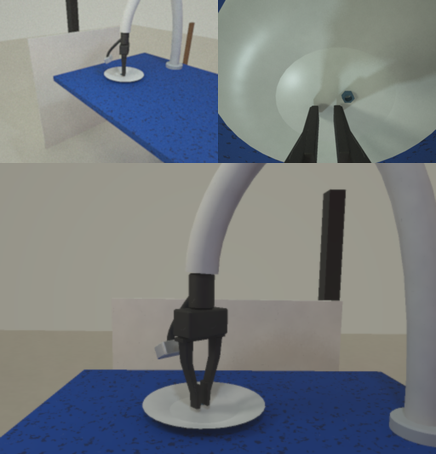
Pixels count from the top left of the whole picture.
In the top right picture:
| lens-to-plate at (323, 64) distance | 78 millimetres |
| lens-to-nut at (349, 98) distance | 92 millimetres |
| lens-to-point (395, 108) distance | 100 millimetres |
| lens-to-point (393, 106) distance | 100 millimetres |
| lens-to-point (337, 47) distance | 72 millimetres |
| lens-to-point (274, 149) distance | 116 millimetres |
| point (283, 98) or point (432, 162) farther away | Point (432, 162) |
